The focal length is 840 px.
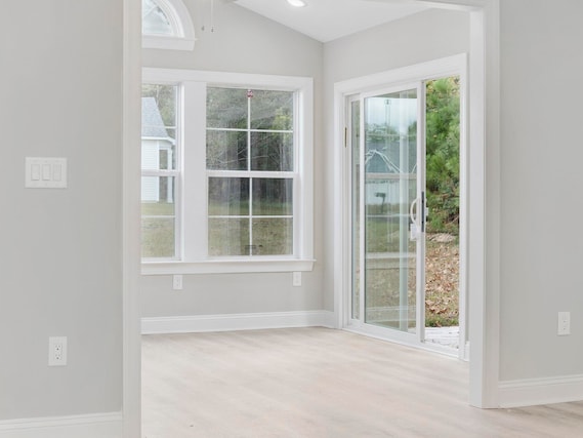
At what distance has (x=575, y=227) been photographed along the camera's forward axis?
15.0 ft

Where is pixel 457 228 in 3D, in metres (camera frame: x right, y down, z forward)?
(1.62, 0.09, 8.22)

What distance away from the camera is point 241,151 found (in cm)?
736

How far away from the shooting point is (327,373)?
5.27 meters

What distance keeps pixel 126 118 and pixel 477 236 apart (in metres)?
1.94

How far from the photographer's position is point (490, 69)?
432 centimetres

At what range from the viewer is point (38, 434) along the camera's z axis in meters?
3.41

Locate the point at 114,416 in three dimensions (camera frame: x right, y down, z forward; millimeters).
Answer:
(-737, 822, 3496)

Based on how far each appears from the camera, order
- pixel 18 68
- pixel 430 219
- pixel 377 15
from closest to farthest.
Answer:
pixel 18 68
pixel 377 15
pixel 430 219

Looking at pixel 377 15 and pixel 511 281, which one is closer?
pixel 511 281

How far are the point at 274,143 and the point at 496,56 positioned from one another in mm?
3378

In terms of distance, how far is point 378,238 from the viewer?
692 cm

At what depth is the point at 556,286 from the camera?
14.8 feet

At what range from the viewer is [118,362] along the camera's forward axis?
11.5 ft

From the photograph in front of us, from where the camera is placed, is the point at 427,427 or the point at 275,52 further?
the point at 275,52

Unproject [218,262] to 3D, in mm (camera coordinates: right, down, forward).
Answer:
(-619, 366, 7163)

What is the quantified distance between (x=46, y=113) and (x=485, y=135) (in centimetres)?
219

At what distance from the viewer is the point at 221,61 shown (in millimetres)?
7199

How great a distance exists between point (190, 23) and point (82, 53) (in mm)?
3669

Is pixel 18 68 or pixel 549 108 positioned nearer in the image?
pixel 18 68

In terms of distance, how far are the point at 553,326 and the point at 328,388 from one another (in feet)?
4.22

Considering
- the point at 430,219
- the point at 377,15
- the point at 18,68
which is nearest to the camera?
the point at 18,68

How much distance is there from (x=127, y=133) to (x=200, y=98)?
12.4ft
